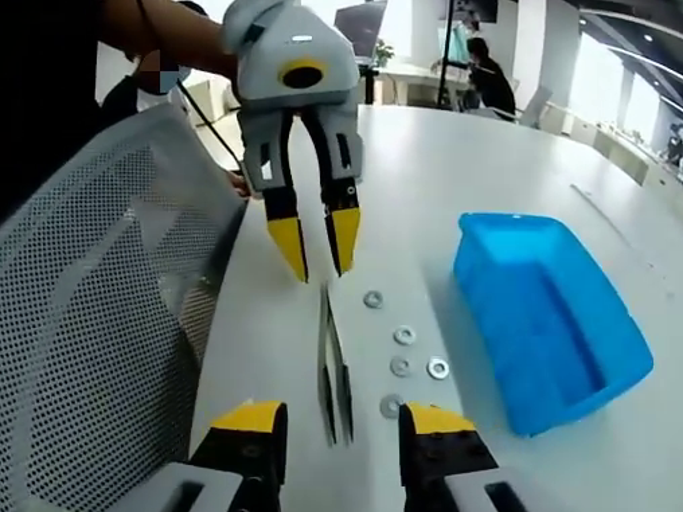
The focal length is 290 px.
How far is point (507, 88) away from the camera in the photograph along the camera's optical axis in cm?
174.3

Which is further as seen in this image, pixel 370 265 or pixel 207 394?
pixel 370 265

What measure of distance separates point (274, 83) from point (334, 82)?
1.39 inches

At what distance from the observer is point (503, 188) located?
365mm

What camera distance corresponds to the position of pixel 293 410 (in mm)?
148

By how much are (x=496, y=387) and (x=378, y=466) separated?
0.305 feet

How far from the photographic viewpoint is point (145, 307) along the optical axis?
0.579 feet

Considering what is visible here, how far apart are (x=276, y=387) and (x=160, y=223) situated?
17.1cm

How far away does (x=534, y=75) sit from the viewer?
2.583 m

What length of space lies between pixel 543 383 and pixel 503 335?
0.157 feet

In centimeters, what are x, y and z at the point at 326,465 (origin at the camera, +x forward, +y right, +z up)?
(12.3, -0.9, -11.3)

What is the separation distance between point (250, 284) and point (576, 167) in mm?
763

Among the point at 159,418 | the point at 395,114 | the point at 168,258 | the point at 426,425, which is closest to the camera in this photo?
the point at 426,425

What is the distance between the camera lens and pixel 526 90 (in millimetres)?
2735

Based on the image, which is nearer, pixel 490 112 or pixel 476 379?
pixel 476 379

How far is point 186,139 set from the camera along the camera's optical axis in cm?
24.9

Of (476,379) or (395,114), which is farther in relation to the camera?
(395,114)

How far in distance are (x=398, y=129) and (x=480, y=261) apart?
1.492 feet

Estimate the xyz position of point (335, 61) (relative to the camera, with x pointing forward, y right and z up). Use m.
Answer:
(0.134, -0.004, 0.111)

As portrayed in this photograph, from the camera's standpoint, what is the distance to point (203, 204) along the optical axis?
27.0 cm

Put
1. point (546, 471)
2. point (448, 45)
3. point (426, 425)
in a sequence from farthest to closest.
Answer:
point (448, 45)
point (546, 471)
point (426, 425)

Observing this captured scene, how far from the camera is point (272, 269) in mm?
239

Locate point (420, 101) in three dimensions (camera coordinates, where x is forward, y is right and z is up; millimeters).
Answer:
(2272, 706, 1433)
